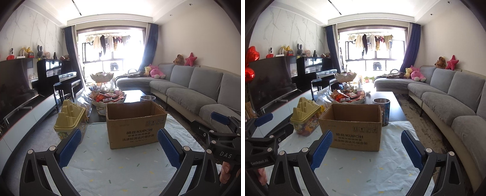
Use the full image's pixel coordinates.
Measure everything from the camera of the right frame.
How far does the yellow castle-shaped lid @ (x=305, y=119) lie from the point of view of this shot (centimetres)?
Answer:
approx. 39.4cm
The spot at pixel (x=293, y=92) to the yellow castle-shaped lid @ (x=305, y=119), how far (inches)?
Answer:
approx. 61.3in
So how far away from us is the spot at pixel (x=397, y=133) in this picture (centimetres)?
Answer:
approx. 44.4cm
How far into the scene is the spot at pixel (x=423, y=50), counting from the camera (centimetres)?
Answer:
approx. 216.2cm
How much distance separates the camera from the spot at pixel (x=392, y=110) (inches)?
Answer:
approx. 26.9in
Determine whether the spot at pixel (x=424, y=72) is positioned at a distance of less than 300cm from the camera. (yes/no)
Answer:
yes
